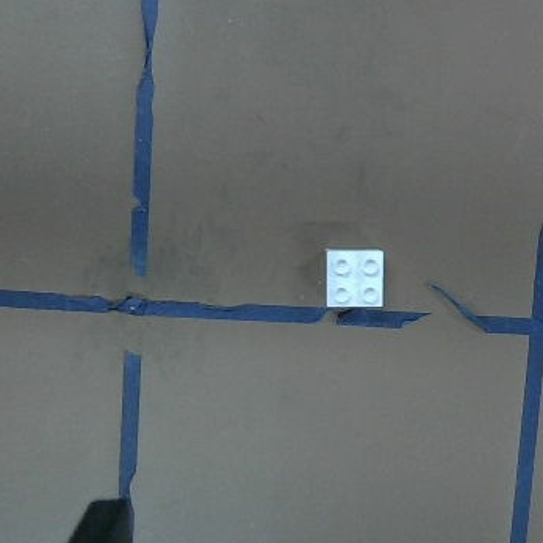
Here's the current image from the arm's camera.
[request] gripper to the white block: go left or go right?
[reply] right
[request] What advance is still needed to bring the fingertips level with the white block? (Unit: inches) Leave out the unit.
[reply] 9.9
